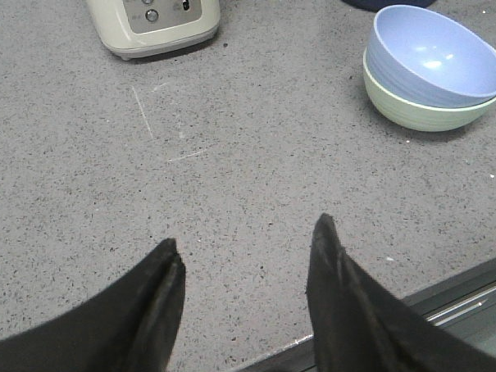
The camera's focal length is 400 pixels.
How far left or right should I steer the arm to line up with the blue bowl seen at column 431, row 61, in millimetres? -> Right: 191 mm.
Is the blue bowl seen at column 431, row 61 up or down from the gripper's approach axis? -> Up.
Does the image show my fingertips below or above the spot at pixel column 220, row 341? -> Above.
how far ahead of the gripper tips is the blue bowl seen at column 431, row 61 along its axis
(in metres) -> 0.340 m.
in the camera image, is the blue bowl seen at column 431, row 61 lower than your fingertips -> No.
